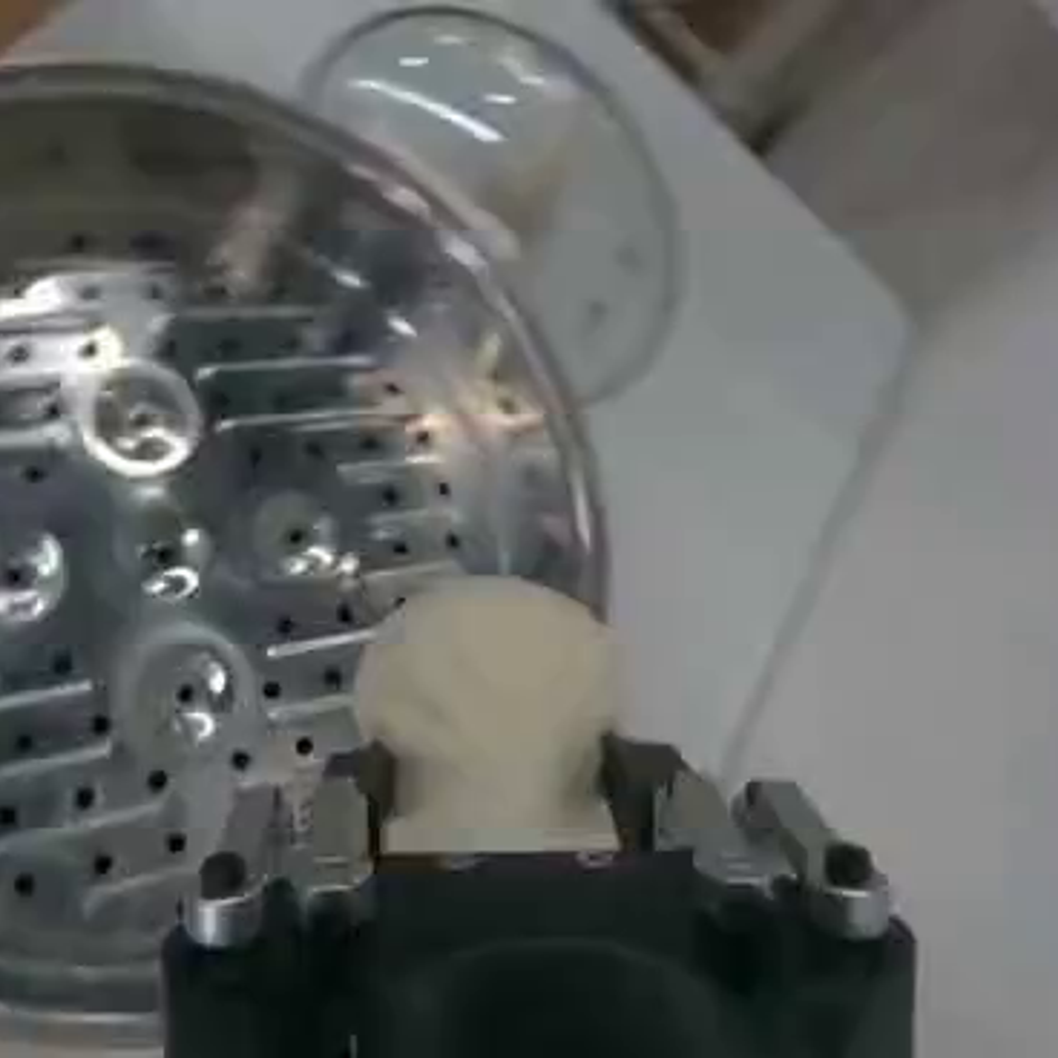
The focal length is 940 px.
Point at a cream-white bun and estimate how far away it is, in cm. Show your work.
Pixel: (484, 705)
Endpoints: (360, 714), (616, 714)
Size in the image = 616 − 360 = 256 px
Real size ≈ 5.1 cm
Depth = focal length × real size ÷ size in the image = 940 × 5.1 ÷ 256 = 18.7 cm
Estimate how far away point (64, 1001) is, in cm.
25.5
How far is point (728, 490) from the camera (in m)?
0.651
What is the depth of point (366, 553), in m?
0.372
